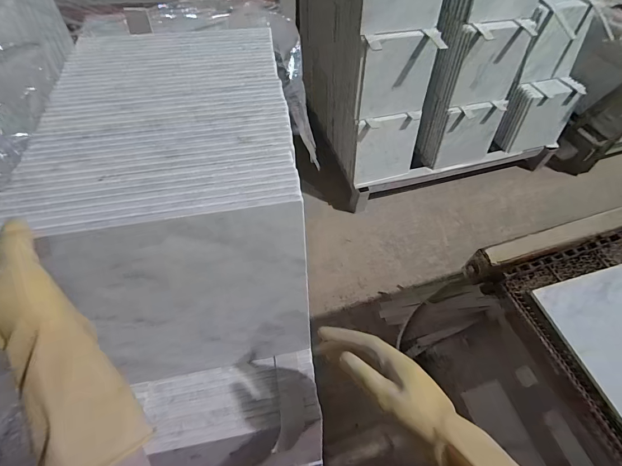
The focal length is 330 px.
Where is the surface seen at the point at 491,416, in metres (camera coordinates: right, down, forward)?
(0.663, 0.675, 1.212)

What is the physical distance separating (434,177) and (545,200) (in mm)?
640

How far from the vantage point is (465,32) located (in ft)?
4.034

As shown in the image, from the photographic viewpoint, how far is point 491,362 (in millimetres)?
1286

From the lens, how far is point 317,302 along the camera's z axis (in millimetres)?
1388

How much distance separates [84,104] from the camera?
0.420m

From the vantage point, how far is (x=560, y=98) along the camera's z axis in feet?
5.078

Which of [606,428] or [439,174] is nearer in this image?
[606,428]

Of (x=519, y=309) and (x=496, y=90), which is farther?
(x=496, y=90)

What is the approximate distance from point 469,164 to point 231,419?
161.1 centimetres

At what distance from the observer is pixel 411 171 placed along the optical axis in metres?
1.613

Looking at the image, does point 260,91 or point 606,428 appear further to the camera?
point 606,428

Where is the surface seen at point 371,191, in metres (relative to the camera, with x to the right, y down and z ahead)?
(0.291, -0.199, 1.579)

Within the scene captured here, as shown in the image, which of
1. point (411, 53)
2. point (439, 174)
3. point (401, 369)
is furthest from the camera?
point (439, 174)

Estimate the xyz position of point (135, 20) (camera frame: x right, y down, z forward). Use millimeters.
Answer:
(-280, -340, 527)

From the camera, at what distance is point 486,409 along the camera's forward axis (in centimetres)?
122.3

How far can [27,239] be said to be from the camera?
0.292 meters

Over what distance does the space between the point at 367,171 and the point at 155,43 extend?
111.6cm

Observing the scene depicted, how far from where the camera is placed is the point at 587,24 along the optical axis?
144.1 cm

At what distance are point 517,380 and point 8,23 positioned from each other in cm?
171.1

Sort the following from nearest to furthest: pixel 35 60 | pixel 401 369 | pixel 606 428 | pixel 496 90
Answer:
pixel 401 369 → pixel 35 60 → pixel 606 428 → pixel 496 90

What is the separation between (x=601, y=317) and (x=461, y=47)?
1.080 metres

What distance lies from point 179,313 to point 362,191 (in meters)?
1.255
